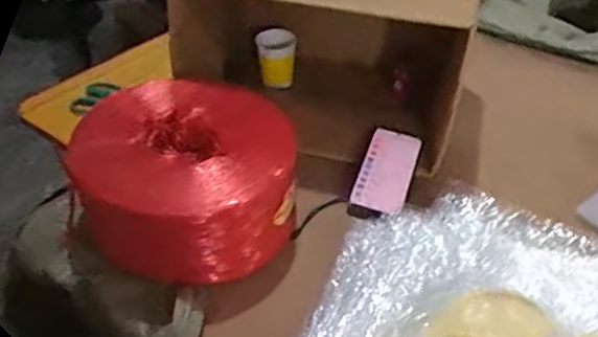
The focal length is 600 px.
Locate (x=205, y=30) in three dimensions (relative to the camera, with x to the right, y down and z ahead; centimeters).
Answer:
(-14.7, -21.6, 94.2)

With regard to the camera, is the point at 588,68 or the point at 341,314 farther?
the point at 588,68

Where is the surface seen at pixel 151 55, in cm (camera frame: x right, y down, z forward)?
(-30.0, -22.8, 121.3)

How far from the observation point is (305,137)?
1.160 metres

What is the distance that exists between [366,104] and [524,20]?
15.58 inches

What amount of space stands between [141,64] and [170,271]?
24.87 inches

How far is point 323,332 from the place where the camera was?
25.82 inches

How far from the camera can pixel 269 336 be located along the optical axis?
742 millimetres

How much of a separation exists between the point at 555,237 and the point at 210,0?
578 mm

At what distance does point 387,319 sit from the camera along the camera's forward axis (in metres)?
0.634

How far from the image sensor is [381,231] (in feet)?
2.486

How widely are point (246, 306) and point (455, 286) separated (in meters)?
0.242

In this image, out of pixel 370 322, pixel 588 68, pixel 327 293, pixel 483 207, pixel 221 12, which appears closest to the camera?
pixel 370 322

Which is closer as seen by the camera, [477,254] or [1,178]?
[477,254]

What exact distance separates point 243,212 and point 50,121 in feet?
1.824

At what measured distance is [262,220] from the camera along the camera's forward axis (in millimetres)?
693

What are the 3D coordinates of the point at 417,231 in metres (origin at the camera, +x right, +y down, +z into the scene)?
(0.143, 0.076, 0.721)

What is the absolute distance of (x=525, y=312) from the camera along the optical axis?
606mm

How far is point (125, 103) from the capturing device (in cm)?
80.8

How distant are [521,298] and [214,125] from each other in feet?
1.344

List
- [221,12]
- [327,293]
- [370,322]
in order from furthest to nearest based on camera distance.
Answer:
1. [221,12]
2. [327,293]
3. [370,322]

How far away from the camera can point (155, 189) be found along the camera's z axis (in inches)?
26.51
